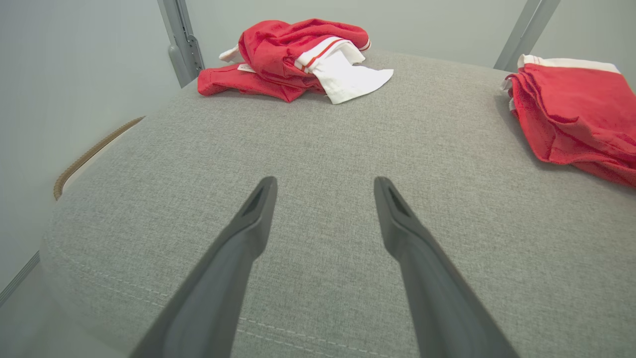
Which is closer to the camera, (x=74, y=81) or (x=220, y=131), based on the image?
(x=220, y=131)

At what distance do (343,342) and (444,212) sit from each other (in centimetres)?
12.3

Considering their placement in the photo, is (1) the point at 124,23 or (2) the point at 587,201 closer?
(2) the point at 587,201

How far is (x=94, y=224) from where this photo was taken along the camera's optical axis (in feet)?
0.623

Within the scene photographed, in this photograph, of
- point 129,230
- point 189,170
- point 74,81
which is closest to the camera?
point 129,230

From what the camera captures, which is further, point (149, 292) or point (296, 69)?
point (296, 69)

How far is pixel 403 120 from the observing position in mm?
269

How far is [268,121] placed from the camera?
26.4 centimetres

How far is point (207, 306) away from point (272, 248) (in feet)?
0.399

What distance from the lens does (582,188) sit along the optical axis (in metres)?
0.212

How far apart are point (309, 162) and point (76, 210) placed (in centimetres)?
20.5

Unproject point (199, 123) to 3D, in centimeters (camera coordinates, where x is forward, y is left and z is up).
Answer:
(26.4, 12.7, 5.3)

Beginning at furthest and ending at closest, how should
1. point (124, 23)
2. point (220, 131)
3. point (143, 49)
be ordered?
point (143, 49) > point (124, 23) > point (220, 131)

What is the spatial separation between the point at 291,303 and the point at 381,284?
6.2 centimetres

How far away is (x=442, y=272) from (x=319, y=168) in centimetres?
16.2

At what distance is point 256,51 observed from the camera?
0.887 feet

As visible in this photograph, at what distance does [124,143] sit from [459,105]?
387mm

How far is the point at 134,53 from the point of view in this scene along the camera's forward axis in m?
0.593

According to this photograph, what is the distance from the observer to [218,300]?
62 millimetres

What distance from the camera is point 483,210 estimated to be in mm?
197

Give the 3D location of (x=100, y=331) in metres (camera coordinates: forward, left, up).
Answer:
(0.188, 0.177, -0.132)

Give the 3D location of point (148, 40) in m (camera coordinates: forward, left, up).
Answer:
(0.627, 0.446, 0.346)

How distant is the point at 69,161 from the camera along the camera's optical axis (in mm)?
466
